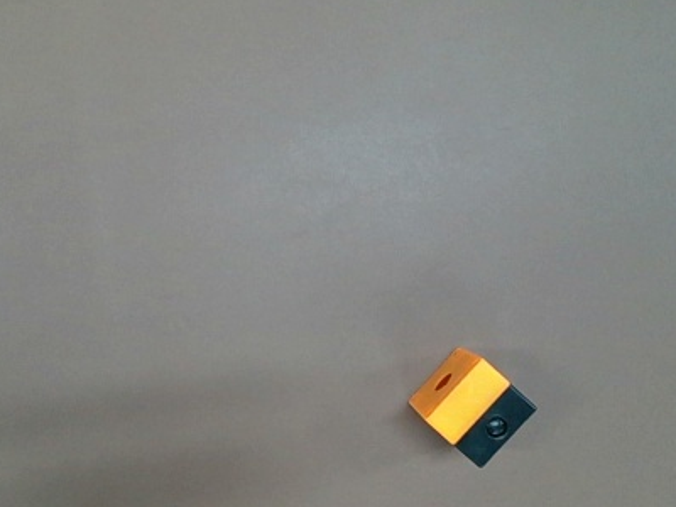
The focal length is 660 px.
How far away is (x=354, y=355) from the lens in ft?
2.038

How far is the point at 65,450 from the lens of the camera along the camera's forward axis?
59.4 cm

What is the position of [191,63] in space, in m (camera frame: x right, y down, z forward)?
(-0.135, -0.175, 0.605)

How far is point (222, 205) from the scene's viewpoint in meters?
0.608

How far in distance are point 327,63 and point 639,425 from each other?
1.487ft

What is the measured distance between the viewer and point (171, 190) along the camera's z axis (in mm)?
604

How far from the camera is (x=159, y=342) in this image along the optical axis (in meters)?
0.603

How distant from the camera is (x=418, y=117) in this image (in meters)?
0.626

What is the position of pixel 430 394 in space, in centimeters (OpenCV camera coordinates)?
(8.2, 12.7, 59.4)

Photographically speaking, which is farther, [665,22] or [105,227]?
[665,22]

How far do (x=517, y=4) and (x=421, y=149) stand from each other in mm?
156

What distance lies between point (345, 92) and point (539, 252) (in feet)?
0.770

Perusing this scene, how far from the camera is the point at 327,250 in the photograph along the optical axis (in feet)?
2.028

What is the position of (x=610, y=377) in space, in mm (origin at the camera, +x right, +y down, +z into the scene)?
(258, 119, 646)

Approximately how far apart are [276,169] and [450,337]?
0.227 m

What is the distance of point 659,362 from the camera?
0.650m

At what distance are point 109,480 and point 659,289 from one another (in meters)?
0.556

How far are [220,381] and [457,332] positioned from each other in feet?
0.751

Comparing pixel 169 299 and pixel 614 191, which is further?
pixel 614 191

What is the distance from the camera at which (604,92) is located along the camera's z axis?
2.107 ft

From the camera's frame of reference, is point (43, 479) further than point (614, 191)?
No
